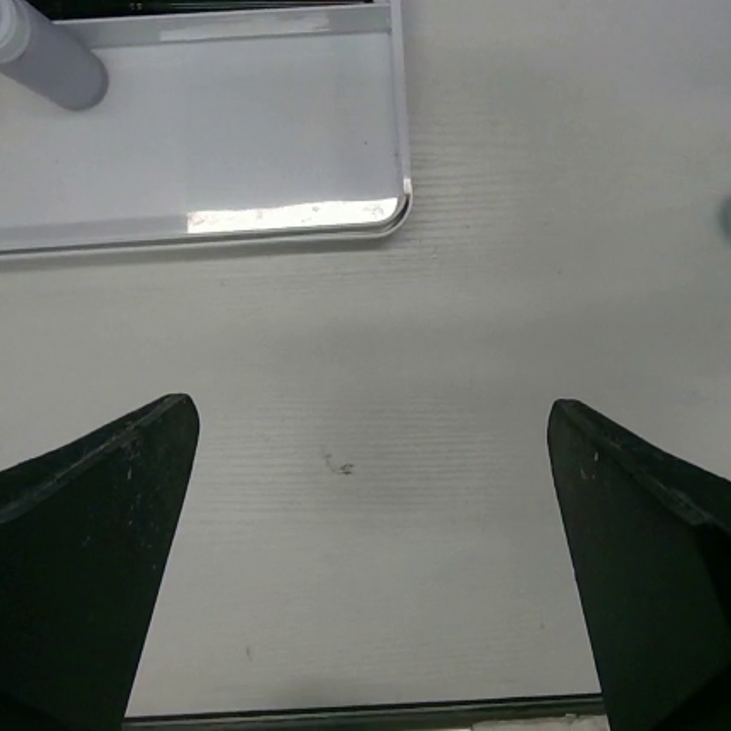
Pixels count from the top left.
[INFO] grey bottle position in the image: 21,43
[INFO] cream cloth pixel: cream cloth not visible
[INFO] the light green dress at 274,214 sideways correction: not in this picture
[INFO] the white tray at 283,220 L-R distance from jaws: left: 5 cm
